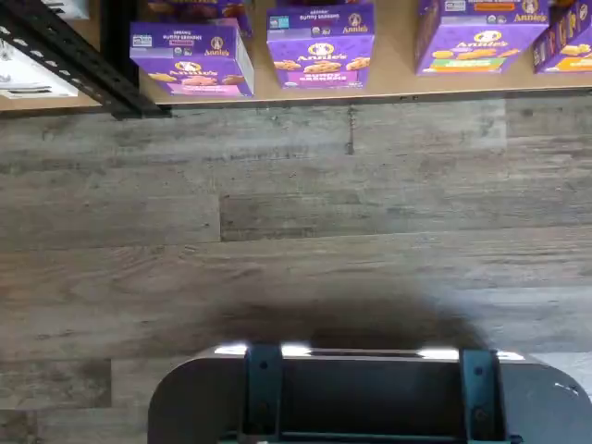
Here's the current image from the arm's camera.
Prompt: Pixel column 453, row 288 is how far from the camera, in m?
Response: About 0.950 m

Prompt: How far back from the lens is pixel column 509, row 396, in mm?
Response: About 609 mm

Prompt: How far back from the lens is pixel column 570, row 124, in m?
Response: About 0.960 m

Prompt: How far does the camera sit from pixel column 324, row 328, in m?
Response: About 0.958 m

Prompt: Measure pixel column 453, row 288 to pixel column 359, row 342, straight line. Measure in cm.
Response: About 18.5 cm

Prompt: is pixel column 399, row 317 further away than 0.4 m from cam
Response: Yes

